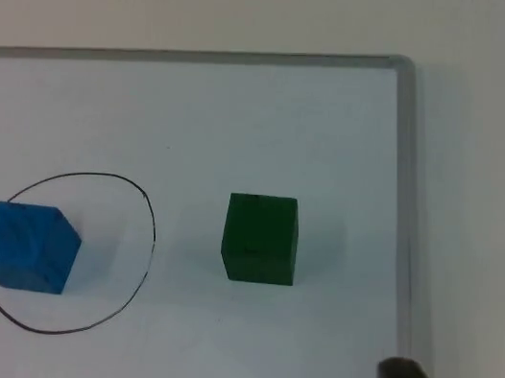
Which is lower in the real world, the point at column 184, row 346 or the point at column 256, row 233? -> The point at column 184, row 346.
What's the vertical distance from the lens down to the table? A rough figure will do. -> 41 centimetres.
